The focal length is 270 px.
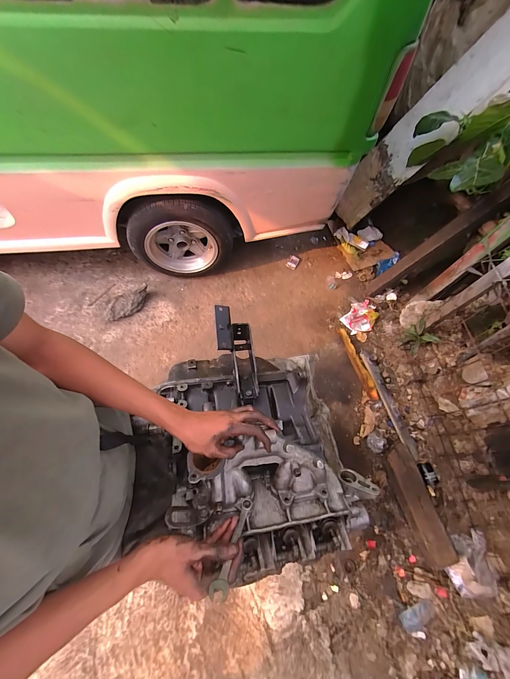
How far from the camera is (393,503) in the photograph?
3.867 ft

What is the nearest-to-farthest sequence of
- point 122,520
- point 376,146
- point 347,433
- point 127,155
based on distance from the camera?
1. point 122,520
2. point 127,155
3. point 347,433
4. point 376,146

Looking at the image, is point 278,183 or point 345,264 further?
point 345,264

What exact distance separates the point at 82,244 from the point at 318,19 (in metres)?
1.226

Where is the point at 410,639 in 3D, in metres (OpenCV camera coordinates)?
(0.577, 1.120, 0.990)

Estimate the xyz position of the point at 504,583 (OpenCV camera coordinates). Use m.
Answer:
(0.911, 0.893, 0.972)

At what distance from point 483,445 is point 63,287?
2158 millimetres

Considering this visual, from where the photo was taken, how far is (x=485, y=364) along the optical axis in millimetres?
1057

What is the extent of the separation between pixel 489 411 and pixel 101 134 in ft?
5.792

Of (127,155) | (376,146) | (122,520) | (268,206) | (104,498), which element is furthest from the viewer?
(376,146)

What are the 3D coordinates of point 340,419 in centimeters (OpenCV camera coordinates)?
(42.1, 39.4, 131.0)

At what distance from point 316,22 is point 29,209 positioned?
1.248 m

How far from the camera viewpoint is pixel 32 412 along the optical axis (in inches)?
10.33

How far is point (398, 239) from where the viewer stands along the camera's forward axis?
1.668m

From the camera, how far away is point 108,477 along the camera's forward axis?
0.395 m

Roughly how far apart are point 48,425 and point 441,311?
1356 mm

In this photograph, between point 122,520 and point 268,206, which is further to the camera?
point 268,206

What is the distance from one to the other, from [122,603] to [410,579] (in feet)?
3.658

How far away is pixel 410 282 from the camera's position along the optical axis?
1.615 metres

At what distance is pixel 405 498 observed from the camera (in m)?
1.084

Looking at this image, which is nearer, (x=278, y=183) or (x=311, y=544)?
(x=311, y=544)

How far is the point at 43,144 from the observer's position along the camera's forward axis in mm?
887

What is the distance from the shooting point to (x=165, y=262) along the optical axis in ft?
4.696
